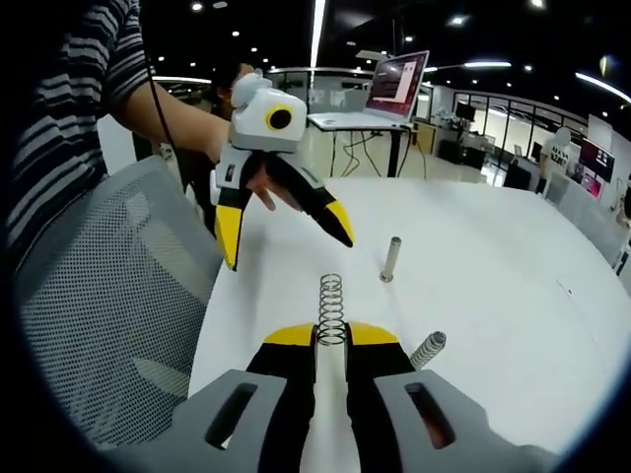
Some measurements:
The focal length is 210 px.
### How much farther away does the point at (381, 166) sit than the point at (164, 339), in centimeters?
289 cm.

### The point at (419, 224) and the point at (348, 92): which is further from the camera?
The point at (348, 92).

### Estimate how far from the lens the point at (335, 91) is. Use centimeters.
453 cm.

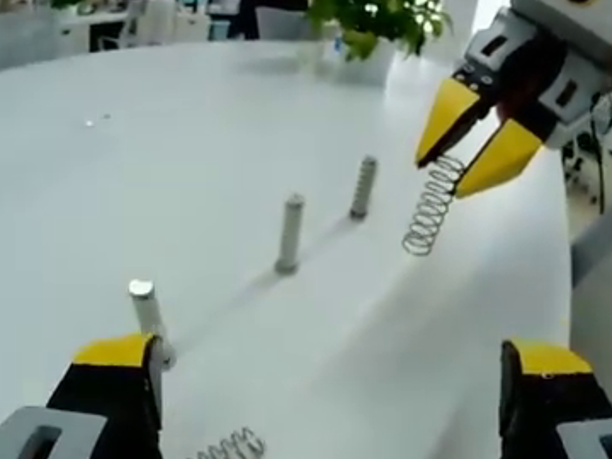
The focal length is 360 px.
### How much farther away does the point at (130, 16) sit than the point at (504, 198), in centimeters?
176 cm.

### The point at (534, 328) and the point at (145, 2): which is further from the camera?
The point at (145, 2).

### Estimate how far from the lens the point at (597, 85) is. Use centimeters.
14 cm.

